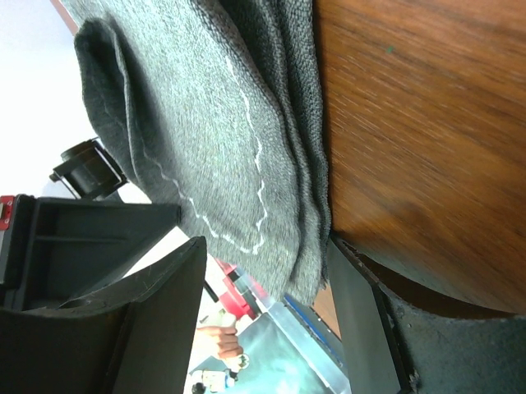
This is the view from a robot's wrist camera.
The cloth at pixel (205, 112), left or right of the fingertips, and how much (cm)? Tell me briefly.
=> It comes to 3 centimeters left.
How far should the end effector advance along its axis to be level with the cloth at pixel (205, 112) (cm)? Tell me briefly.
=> 4 centimeters more.
